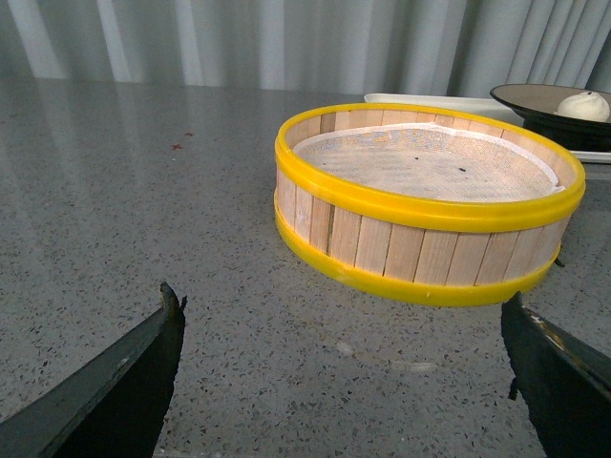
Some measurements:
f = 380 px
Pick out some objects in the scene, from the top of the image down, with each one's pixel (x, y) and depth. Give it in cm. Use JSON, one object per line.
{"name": "white round object", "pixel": [589, 106], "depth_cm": 42.5}
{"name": "round wooden tray", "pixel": [421, 251], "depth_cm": 20.8}

